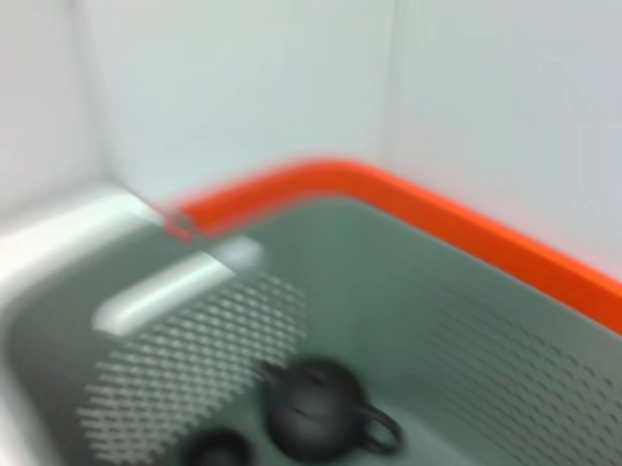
[request] I'd like to know which is nearer the camera: the point at (474, 362) or the point at (93, 43).
[reply] the point at (474, 362)
[request] What's the z-distance of the point at (206, 444) from the camera? Roughly is fine. Write numbers in words.
[reply] sixteen inches
[request] So how far away from us is the point at (436, 48) in this picture? Roughly is fine. Write numbers in words.
[reply] thirteen inches
[request] How far into the scene is the point at (301, 419), counting from the camera? Roughly is fine. Write numbers in words.
[reply] sixteen inches
[request] Let me know the depth of the point at (363, 148). Roughly is fine. Write numbers in words.
[reply] fifteen inches
[request] What distance is there between the point at (301, 419) and the point at (206, 444)? Roughly is fine. Write numbers in words.
[reply] three inches
[request] Depth to the point at (252, 354), please. Roughly is fine. Write numbers in words.
[reply] seventeen inches
